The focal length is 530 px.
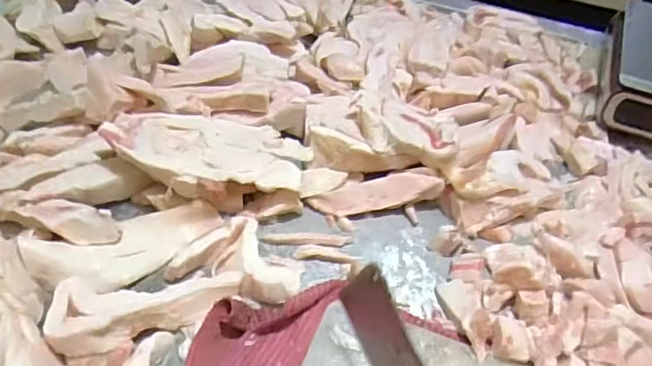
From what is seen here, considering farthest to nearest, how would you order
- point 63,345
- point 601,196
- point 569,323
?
1. point 601,196
2. point 569,323
3. point 63,345

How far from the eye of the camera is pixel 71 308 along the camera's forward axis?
0.53 metres

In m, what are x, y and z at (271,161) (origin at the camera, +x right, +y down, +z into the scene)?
(-0.066, -0.026, 0.640)

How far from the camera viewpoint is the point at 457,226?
66.3 cm

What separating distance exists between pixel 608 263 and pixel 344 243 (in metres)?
0.31

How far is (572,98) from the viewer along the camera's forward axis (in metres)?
0.83

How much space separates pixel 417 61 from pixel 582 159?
0.28m

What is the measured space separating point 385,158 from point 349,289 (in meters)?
0.23

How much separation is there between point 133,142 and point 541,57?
70.4 cm

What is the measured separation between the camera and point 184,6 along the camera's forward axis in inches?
34.44

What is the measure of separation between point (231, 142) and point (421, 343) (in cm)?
31.8

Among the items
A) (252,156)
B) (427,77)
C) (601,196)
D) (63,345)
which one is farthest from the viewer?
(427,77)

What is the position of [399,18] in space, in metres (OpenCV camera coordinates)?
(0.131, -0.292, 0.941)

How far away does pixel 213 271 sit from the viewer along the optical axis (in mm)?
594

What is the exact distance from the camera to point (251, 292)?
0.57 meters

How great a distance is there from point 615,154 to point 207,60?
0.60 m

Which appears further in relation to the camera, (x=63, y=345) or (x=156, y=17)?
(x=156, y=17)

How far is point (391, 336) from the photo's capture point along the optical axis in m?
0.47

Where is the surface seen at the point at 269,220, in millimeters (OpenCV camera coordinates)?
(-69, 46, 654)

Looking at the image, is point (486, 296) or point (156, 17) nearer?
point (486, 296)

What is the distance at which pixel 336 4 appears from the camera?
2.957ft

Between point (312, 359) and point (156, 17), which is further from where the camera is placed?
point (156, 17)

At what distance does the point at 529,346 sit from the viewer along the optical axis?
1.826ft
